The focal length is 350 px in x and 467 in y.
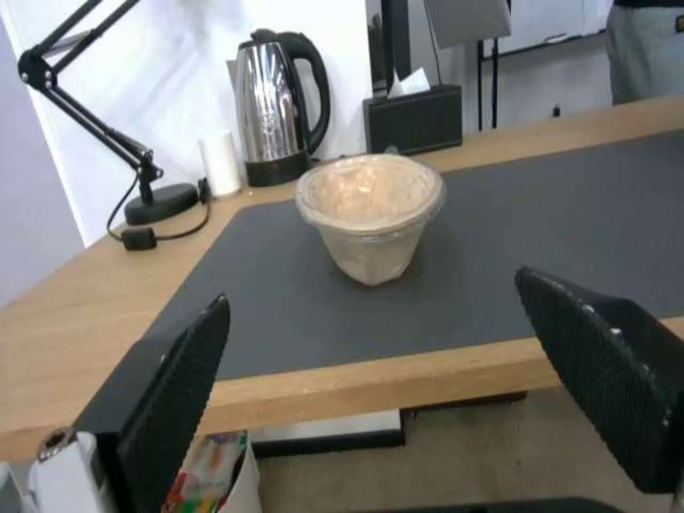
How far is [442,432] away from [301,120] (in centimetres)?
95.5

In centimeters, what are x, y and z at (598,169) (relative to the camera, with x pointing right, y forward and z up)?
(36.6, 49.2, 10.4)

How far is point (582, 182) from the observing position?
18.28 inches

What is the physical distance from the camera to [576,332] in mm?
93

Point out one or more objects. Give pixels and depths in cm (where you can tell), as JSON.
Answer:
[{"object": "mat", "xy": [534, 236], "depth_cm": 36.7}, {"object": "kettle", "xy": [279, 107], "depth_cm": 70.1}, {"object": "bowl", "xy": [370, 214]}]

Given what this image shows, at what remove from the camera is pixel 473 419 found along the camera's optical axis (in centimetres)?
126.8

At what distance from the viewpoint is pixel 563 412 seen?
48.73 inches

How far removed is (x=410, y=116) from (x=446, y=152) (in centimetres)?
9.4

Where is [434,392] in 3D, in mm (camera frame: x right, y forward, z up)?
(61, 231, -63)

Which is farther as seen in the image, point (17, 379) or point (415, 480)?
point (415, 480)

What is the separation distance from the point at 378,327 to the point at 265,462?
111.3cm

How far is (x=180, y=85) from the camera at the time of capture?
0.824 meters

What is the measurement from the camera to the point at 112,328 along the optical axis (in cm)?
35.3

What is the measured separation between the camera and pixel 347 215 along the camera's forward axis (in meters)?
0.414

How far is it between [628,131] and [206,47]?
34.53 inches

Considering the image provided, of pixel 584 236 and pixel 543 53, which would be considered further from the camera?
pixel 543 53

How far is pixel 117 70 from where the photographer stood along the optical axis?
2.662ft

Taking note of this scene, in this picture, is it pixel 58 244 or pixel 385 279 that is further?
pixel 58 244
